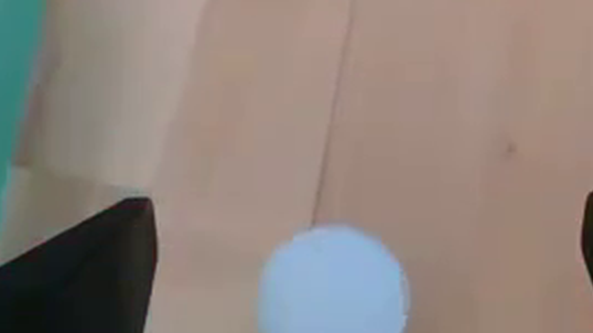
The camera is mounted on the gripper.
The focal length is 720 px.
Operator: What distance is pixel <126, 190> from the camera at?
Robot: 0.201 m
Operator: What distance is pixel <20, 210> from the camera at?
Robot: 0.202 m
Operator: What distance is pixel <580, 155> from the camera at?
Robot: 0.197 m
Operator: What distance is pixel <466, 270> from the camera at?
Robot: 0.190 m
Operator: What distance is pixel <58, 76> from the camera at?
Robot: 0.213 m
